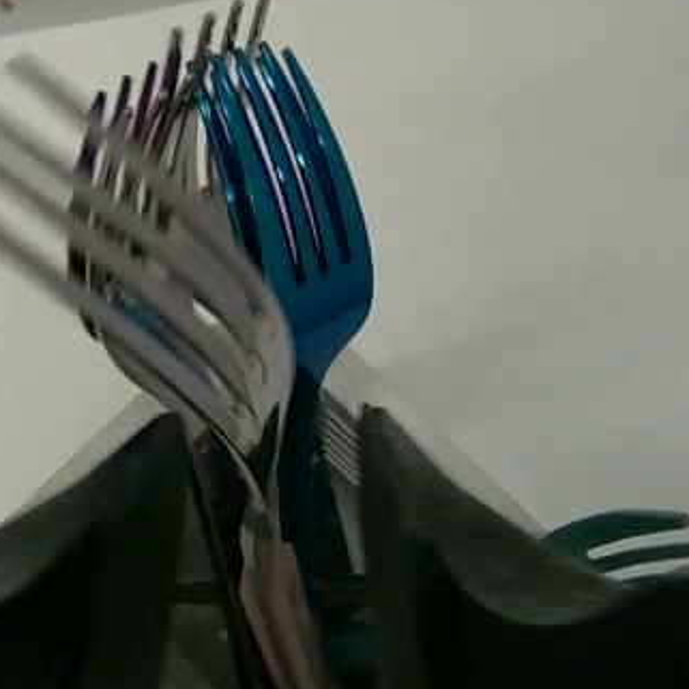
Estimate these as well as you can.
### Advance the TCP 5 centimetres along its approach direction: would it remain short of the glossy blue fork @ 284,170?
no

